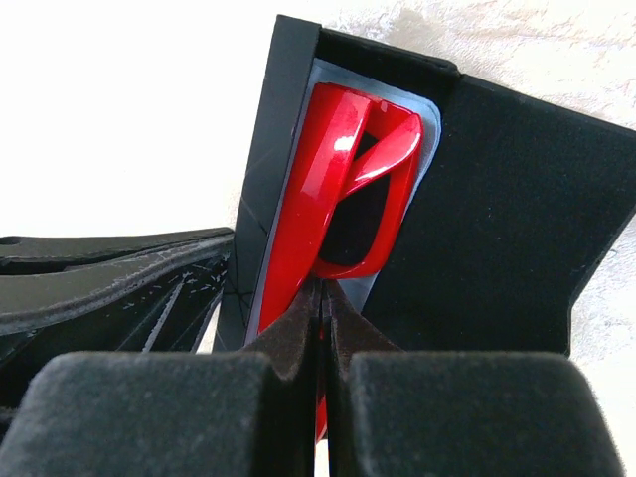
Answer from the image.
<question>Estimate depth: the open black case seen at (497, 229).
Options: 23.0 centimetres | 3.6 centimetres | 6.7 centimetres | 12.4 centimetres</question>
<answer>12.4 centimetres</answer>
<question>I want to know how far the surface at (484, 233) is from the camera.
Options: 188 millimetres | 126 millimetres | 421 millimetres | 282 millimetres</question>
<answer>126 millimetres</answer>
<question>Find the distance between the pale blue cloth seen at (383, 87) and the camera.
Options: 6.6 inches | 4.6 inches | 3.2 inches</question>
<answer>4.6 inches</answer>
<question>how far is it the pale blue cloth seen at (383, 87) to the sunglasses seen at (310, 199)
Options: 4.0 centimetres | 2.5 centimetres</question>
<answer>4.0 centimetres</answer>
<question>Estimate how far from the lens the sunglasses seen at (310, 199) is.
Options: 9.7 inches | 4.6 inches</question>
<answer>4.6 inches</answer>
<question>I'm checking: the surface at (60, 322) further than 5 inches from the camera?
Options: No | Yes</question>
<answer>No</answer>
